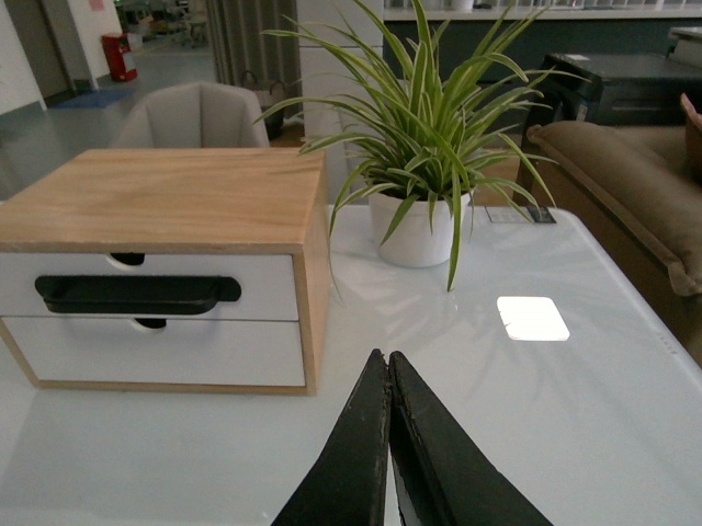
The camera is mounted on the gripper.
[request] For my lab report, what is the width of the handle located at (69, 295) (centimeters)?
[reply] I'd estimate 3.7cm.
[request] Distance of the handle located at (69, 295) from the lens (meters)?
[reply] 0.415m from the camera.
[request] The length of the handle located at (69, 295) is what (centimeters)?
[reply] Somewhere around 19.1cm.
